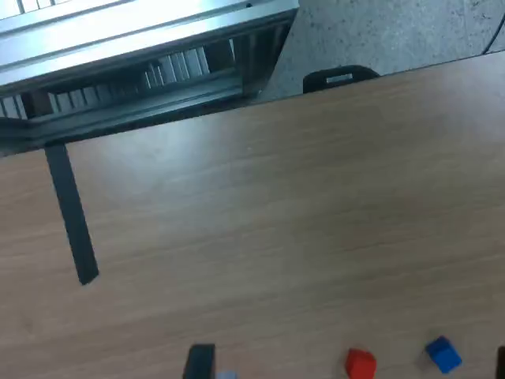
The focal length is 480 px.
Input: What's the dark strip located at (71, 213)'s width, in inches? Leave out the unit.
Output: 0.9
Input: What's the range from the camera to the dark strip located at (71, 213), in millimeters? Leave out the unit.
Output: 539
